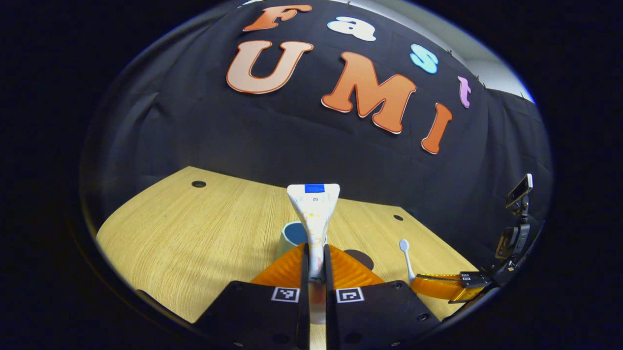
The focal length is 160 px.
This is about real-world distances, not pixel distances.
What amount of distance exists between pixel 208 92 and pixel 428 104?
0.891 metres

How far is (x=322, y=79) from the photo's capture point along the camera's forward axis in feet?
1.393

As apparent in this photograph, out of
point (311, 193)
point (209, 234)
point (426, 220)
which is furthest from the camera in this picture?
point (426, 220)

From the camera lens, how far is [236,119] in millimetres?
461

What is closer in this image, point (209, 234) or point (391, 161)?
point (209, 234)

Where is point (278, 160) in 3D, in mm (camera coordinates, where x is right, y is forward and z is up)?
(-115, 541, 56)

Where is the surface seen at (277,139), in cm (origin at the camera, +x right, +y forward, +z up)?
(-11.3, 50.6, 13.4)

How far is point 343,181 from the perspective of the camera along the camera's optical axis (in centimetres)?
60.1

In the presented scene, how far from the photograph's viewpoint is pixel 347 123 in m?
0.500

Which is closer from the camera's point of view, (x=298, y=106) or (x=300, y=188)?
(x=300, y=188)

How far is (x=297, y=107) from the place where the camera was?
0.463 meters

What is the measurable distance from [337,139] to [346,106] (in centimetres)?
13.5

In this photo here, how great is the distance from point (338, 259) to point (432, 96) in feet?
2.627

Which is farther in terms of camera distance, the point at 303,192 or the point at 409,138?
the point at 409,138

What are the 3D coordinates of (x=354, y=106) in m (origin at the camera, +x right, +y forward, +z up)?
(0.144, 0.475, 0.265)

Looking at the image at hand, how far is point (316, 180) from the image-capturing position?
0.589 metres

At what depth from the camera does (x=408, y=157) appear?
22.92 inches

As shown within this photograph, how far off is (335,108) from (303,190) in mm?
426

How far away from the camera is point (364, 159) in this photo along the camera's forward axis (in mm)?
566

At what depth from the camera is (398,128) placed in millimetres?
518

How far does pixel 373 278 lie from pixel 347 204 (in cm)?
57.4

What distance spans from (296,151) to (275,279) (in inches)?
19.03

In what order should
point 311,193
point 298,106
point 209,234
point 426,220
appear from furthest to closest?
point 426,220 → point 298,106 → point 209,234 → point 311,193
